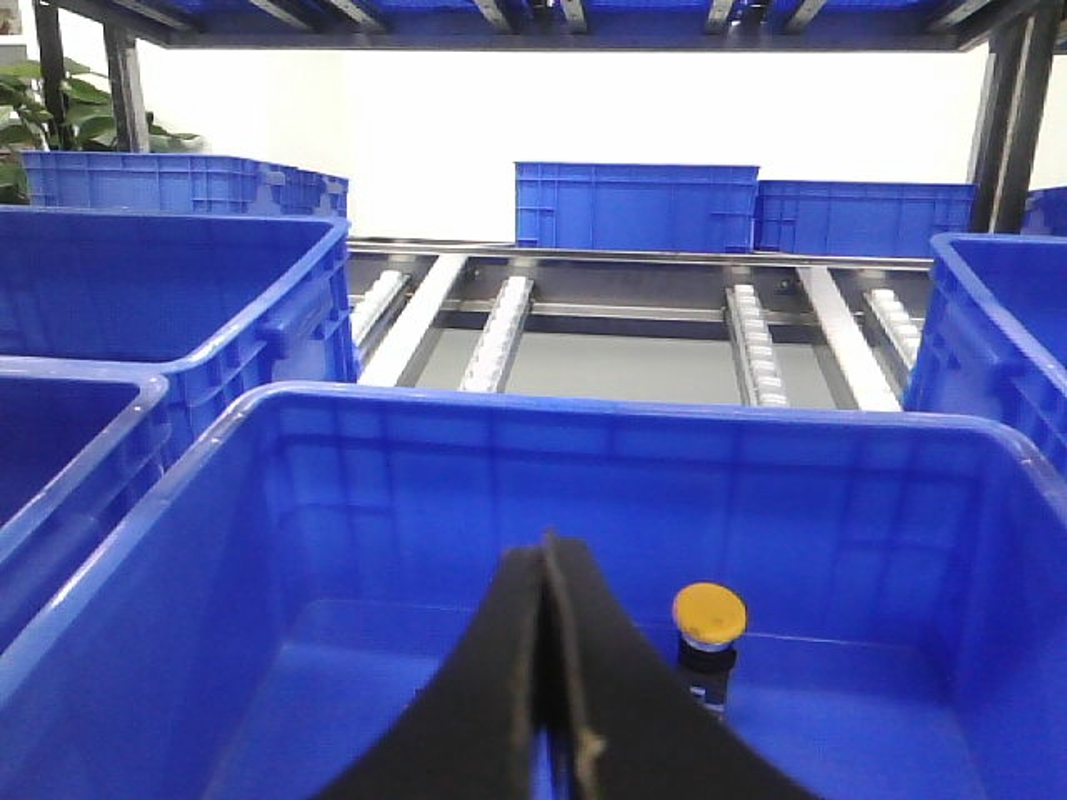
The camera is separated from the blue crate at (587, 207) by 147 cm.
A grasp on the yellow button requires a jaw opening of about 4 cm.
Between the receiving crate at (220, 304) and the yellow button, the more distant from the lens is the receiving crate.
